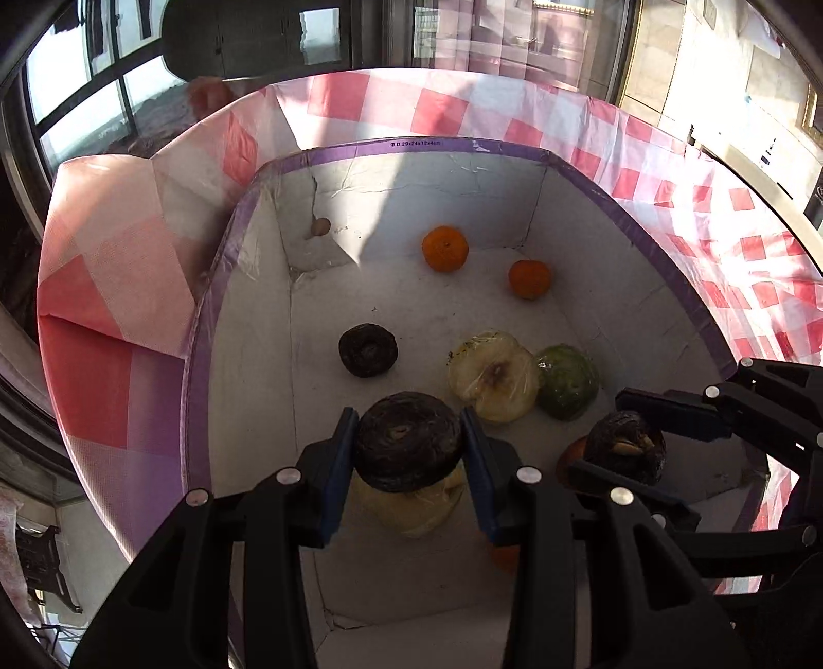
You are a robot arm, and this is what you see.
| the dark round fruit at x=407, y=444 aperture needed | 3.5 centimeters |
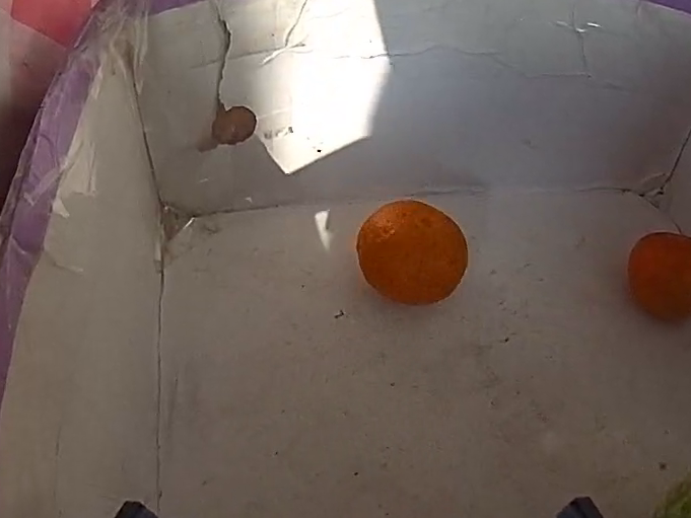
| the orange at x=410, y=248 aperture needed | 4.2 centimeters |
